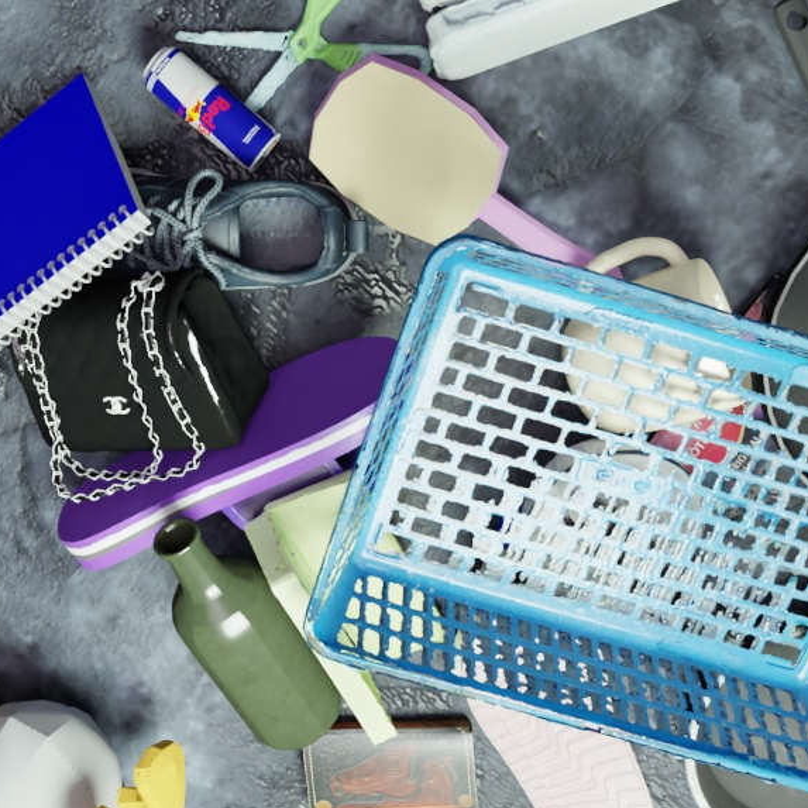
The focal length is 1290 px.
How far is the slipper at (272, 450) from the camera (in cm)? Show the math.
Opposite edges: (71, 554), (396, 346)
True span parallel to the image plane ≈ 26.1 cm
Span in the image = √((396 - 71)² + (554 - 346)²) = 386 px
Distance from the camera = focal length · true span / span in the image = 1290 · 26.1 / 386 = 87.2 cm
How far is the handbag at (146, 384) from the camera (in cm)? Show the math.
Opposite edges: (34, 417), (254, 346)
True span parallel to the image plane ≈ 14.8 cm
Span in the image = √((254 - 34)² + (417 - 346)²) = 231 px
Distance from the camera = focal length · true span / span in the image = 1290 · 14.8 / 231 = 82.6 cm
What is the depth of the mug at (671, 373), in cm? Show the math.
Opposite edges: (648, 236), (648, 432)
True span parallel to the image plane ≈ 12.4 cm
Span in the image = 432 - 236 = 196 px
Distance from the camera = focal length · true span / span in the image = 1290 · 12.4 / 196 = 81.6 cm
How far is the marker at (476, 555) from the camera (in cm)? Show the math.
Opposite edges: (491, 510), (508, 688)
True span parallel to the image plane ≈ 12.5 cm
Span in the image = √((508 - 491)² + (688 - 510)²) = 179 px
Distance from the camera = focal length · true span / span in the image = 1290 · 12.5 / 179 = 90.1 cm
